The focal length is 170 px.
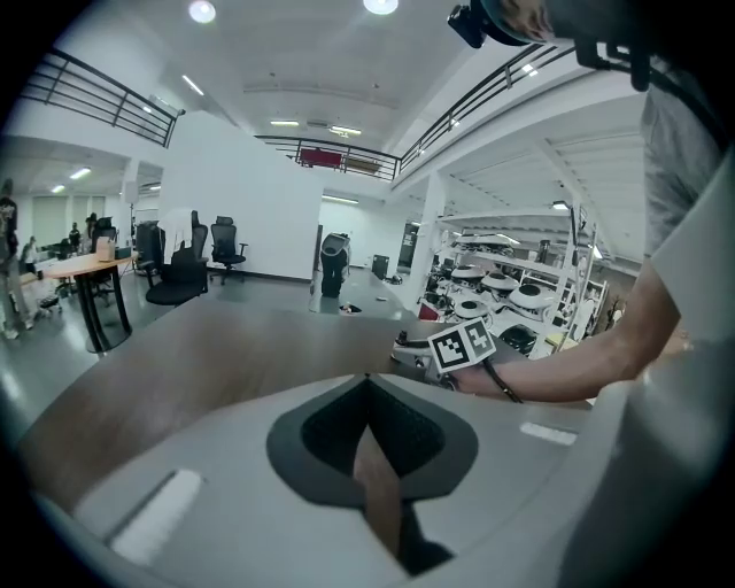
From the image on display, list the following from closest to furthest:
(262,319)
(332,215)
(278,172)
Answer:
1. (262,319)
2. (278,172)
3. (332,215)

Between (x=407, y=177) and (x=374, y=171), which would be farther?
(x=374, y=171)

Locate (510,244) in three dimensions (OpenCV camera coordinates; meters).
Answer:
(1.536, -0.495, 1.503)

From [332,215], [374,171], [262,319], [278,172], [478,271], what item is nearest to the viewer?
[262,319]

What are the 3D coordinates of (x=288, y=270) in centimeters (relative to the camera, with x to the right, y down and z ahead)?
(-155.3, -40.5, 331.9)

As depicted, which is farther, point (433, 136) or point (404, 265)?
point (404, 265)

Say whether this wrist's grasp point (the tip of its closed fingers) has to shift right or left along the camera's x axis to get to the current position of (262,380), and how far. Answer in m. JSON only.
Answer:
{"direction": "left", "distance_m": 0.193}

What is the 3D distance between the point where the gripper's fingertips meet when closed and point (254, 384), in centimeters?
27.0

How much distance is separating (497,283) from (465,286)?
0.386 metres

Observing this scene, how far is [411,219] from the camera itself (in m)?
5.738

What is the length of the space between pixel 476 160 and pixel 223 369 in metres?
2.865

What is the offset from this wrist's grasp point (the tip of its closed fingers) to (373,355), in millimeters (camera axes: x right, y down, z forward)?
(11, 105, 298)

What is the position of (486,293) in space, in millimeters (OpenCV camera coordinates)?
(1127, 27, 1439)

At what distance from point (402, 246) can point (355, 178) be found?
2748 millimetres

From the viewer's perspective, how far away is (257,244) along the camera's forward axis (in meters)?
3.004

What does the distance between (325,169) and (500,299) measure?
4.868 meters

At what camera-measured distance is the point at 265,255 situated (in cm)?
311.1

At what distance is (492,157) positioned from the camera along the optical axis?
1520 millimetres

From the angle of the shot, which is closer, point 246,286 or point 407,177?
point 246,286

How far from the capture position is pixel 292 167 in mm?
2742

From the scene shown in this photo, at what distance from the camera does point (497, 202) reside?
3156 millimetres

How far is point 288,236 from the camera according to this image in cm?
312.5

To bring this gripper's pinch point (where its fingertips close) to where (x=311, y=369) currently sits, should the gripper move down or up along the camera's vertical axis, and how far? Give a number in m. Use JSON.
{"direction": "down", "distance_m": 0.105}

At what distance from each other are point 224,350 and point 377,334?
39.5 cm

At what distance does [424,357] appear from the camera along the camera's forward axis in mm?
311

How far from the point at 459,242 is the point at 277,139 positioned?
5.592 meters

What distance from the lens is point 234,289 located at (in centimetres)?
241.9
